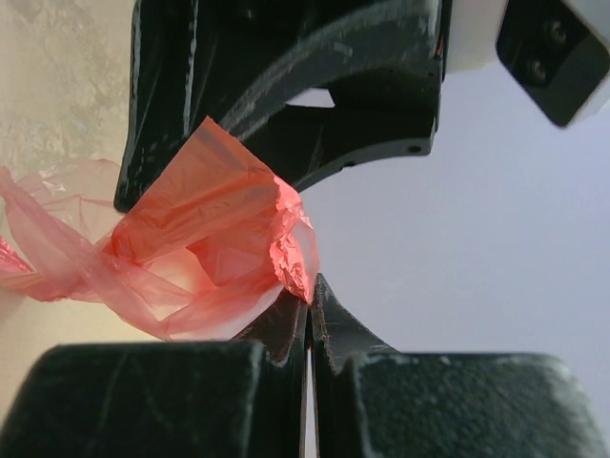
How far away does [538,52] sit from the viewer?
0.127m

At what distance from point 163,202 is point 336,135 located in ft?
0.287

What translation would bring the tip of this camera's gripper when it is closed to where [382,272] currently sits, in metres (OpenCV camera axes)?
(0.122, 0.047, 0.499)

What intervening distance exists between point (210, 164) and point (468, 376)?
0.107m

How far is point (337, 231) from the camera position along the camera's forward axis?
2.288 ft

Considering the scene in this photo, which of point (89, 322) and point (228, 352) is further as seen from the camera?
point (89, 322)

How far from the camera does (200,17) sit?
12.7 centimetres

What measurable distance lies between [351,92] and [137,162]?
0.314ft

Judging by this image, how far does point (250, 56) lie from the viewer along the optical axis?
125 mm

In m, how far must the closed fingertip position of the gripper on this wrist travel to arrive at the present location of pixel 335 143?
0.068

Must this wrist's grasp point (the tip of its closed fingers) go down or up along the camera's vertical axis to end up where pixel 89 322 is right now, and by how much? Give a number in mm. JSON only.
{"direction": "down", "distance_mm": 96}

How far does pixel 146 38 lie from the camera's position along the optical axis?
0.131 metres

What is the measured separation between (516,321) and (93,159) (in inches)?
25.53

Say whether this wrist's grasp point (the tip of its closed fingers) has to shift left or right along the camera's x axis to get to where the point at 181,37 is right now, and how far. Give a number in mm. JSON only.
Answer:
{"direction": "left", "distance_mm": 46}

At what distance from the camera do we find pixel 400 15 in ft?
0.343

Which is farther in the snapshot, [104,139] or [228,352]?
[104,139]

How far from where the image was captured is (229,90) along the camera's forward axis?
12.7 cm

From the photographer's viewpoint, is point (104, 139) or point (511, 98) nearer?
point (104, 139)

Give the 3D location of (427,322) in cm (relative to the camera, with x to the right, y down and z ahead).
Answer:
(18.5, 14.2, 60.3)

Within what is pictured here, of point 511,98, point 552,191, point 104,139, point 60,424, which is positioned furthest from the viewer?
point 511,98

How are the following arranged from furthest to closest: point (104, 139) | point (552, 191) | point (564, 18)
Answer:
point (552, 191)
point (104, 139)
point (564, 18)

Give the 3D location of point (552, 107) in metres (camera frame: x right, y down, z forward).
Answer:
(0.088, -0.046, 0.135)

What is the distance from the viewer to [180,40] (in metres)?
0.133

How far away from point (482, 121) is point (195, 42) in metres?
0.658

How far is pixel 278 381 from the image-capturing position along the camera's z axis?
0.150ft

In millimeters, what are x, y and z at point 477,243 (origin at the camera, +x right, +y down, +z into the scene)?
(272, 15, 614)

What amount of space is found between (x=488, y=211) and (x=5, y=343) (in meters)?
0.678
